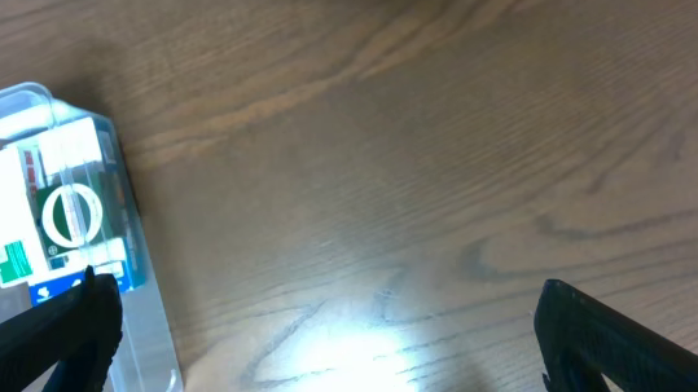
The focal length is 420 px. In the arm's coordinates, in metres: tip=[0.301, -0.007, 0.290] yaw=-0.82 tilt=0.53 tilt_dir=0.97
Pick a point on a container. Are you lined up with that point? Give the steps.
Container: at (16, 113)
Going straight down, the gripper lands at: (370, 223)
Error right in the image ≈ -0.313 m
Error up in the image ≈ 0.097 m
Image right, in the arm's axes = (cos(yaw), sin(yaw)) = (cos(-0.82), sin(-0.82)) = (0.682, -0.731)
Image up, in the arm's axes = (-sin(yaw), cos(yaw)) = (0.731, 0.682)
Move = error right × image right + error up × image up = -0.313 × (0.682, -0.731) + 0.097 × (0.731, 0.682) = (-0.143, 0.295) m
New position = tip + move = (0.301, -0.007) + (-0.143, 0.295) = (0.158, 0.288) m
Length of the move = √((-0.143)² + 0.295²) = 0.328 m
Lined up (within 0.02 m)? 0.328 ≥ 0.02, so no
